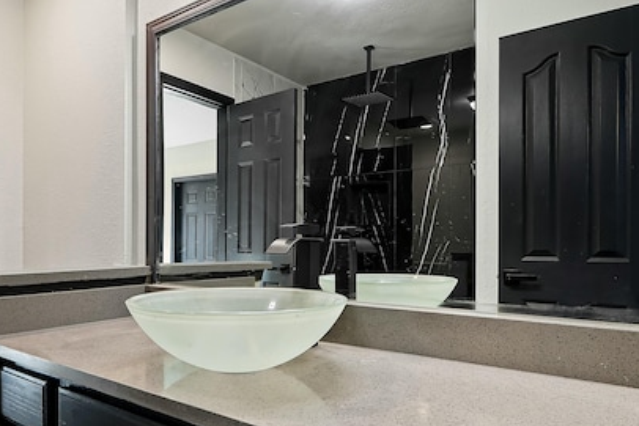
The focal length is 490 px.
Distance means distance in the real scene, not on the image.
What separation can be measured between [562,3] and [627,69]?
0.60 feet

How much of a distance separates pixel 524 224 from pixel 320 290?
20.6 inches

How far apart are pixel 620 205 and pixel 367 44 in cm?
67

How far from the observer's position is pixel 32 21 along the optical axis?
2.24 meters

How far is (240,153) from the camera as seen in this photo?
1508mm

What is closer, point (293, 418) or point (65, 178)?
point (293, 418)

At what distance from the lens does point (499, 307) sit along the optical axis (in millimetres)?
1042

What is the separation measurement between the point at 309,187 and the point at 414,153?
0.30 metres

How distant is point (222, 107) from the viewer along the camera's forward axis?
156cm

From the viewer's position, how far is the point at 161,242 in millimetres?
1660

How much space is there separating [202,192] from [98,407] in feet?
2.89

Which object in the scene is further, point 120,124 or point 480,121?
point 120,124

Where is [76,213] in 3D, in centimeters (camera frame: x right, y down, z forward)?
(-101, 0, 196)

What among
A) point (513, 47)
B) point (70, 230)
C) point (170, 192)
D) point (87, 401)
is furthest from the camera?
point (70, 230)

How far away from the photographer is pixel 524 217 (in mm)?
1038

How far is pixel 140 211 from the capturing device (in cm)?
174

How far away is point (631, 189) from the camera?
0.94m

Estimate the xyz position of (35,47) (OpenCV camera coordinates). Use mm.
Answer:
(-1310, -759, 2209)

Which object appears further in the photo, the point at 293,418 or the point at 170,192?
the point at 170,192

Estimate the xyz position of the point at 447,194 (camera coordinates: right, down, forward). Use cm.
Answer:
(28, -4, 113)

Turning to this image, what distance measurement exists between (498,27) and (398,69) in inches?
8.7

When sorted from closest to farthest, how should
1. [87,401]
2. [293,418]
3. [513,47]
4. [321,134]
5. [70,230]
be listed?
[293,418], [87,401], [513,47], [321,134], [70,230]

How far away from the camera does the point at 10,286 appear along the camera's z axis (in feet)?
3.94
